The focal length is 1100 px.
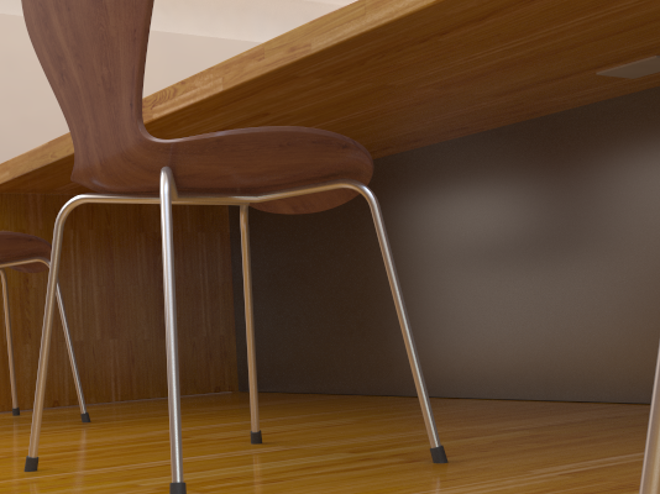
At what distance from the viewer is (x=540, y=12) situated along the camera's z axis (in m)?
1.45

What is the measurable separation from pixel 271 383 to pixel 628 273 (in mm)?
1205

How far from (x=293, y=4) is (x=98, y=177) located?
3.11 meters

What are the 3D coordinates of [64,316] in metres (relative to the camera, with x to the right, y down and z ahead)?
(-0.56, 0.15, 2.27)

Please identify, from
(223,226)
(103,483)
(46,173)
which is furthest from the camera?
(223,226)

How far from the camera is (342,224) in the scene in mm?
2706

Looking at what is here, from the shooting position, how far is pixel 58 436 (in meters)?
1.94

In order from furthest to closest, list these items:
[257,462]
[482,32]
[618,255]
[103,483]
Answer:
[618,255] > [482,32] > [257,462] > [103,483]

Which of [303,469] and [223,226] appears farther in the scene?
[223,226]

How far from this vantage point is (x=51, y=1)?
136cm

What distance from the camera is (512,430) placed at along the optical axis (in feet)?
5.46

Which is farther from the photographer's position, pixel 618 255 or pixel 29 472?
pixel 618 255

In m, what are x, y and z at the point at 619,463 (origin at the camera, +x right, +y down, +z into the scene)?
(0.32, 0.24, 1.25)

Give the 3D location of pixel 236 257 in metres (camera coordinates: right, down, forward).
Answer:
(-0.27, 0.03, 3.10)

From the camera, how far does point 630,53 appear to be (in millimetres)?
1716

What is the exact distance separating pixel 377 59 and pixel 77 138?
48cm

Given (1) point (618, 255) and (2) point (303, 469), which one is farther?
(1) point (618, 255)

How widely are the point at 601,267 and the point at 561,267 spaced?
0.09 metres

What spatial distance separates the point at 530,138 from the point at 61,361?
1.33 metres

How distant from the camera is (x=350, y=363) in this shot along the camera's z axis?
2.69 m

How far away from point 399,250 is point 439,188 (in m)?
0.19

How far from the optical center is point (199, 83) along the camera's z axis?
5.99ft

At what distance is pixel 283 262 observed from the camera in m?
2.91
